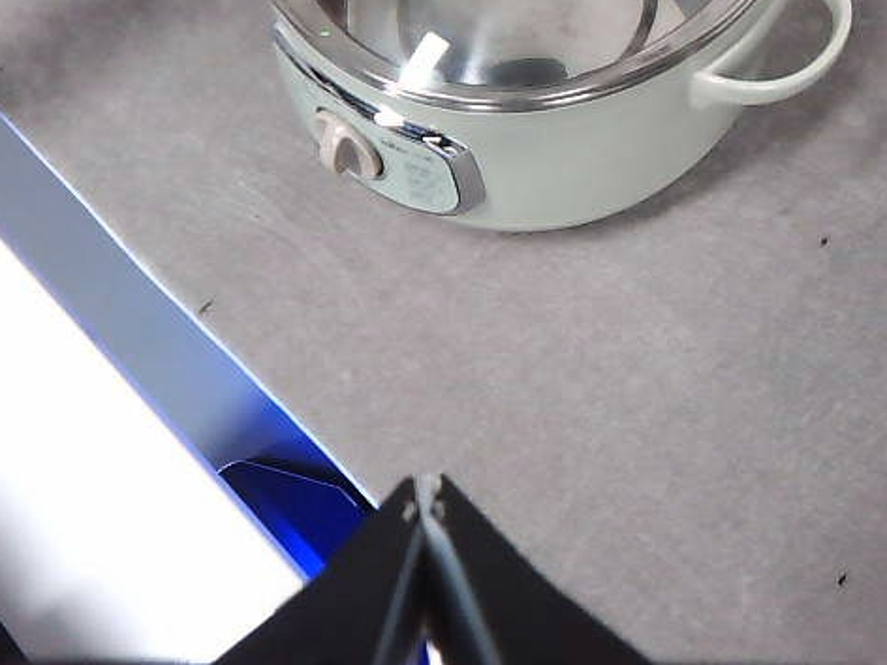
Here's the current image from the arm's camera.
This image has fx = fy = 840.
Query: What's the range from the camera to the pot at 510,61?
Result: about 44 centimetres
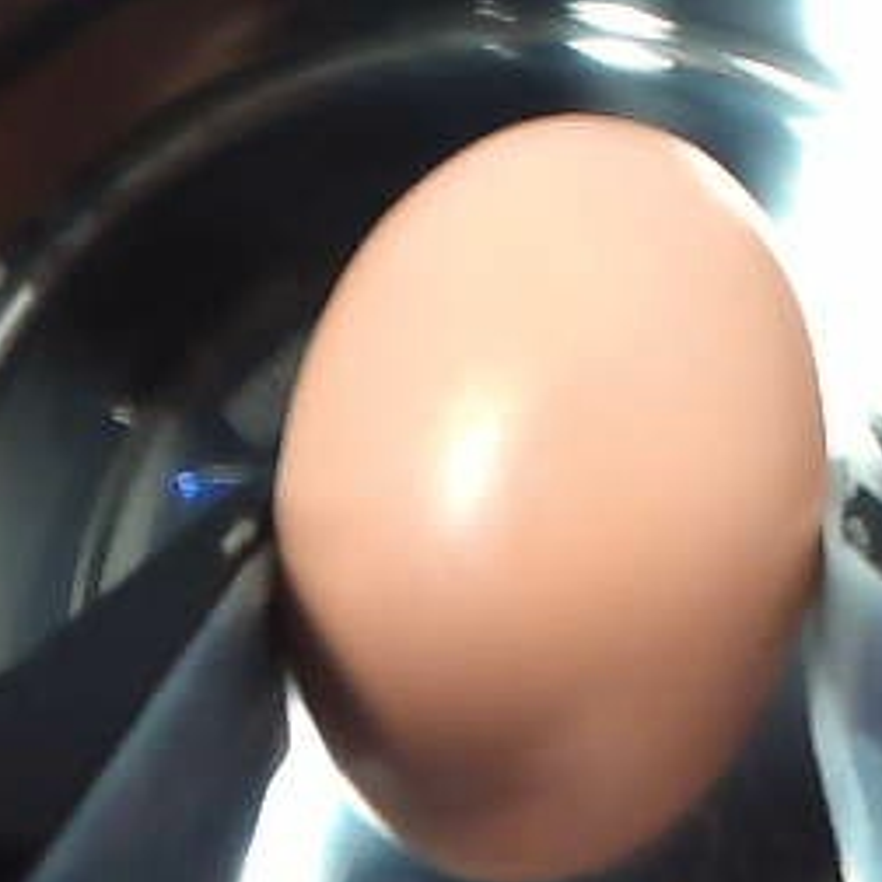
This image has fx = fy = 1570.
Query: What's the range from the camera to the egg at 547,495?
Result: about 10 centimetres
